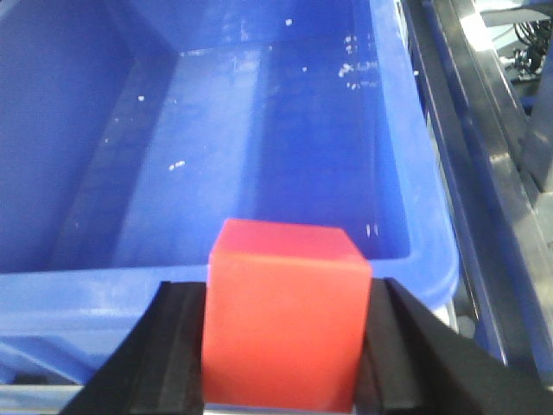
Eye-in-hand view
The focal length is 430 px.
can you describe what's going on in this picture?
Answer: a dark gripper is at the bottom of the view with a red block between its fingers. behind it is a shiny blue bin that looks empty, with some metal framing along the right side.
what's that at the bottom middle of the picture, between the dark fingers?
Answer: a red block
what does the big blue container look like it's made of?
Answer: shiny plastic
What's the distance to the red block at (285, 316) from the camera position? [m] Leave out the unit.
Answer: 0.087
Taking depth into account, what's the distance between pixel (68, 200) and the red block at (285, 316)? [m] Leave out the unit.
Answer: 0.432
